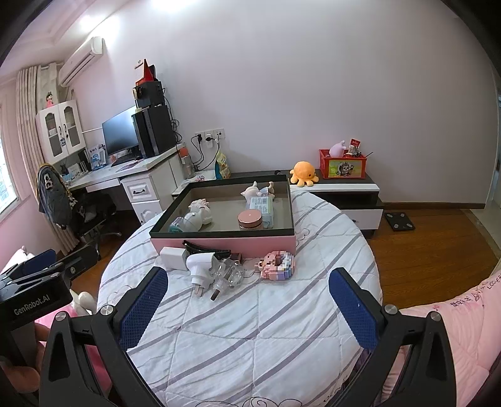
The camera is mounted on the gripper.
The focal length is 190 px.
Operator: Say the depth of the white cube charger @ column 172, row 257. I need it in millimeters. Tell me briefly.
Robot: It's about 325 millimetres away.
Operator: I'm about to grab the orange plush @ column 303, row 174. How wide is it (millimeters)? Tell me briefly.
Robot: 169 millimetres
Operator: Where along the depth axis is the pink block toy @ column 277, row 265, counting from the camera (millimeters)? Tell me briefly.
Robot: Roughly 306 millimetres from the viewpoint.
